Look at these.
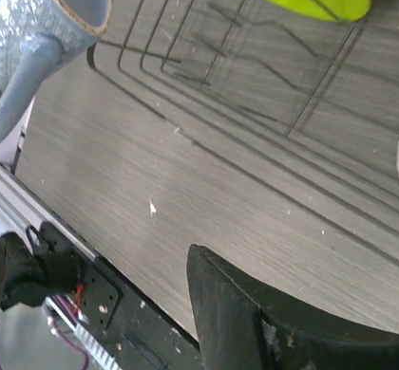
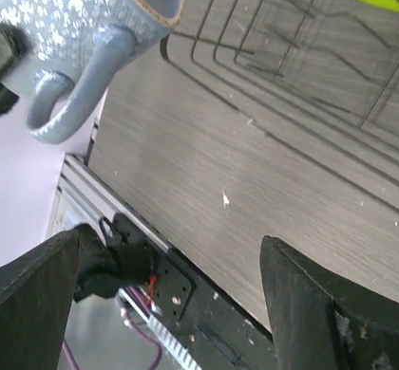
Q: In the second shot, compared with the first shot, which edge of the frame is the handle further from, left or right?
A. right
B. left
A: B
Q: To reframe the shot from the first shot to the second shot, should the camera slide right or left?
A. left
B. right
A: A
